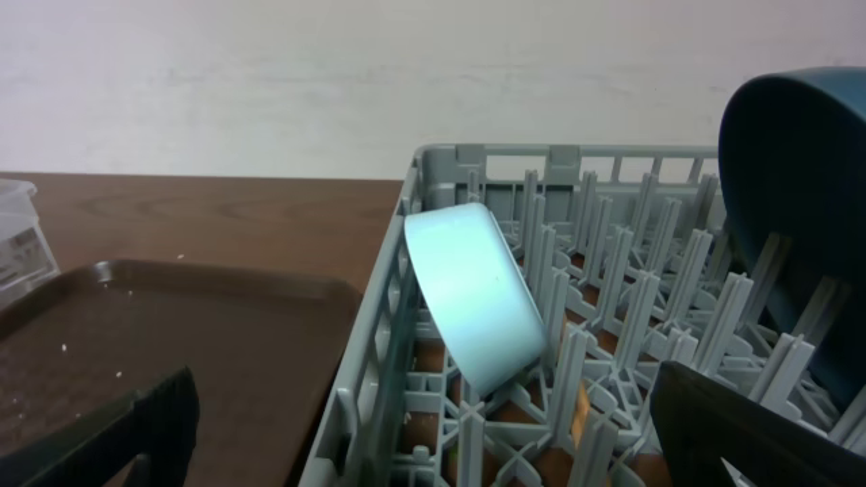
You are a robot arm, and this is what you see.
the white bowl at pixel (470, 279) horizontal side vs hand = right
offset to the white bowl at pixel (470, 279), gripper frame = right: 0.8 inches; down: 1.6 inches; forward: 4.9 inches
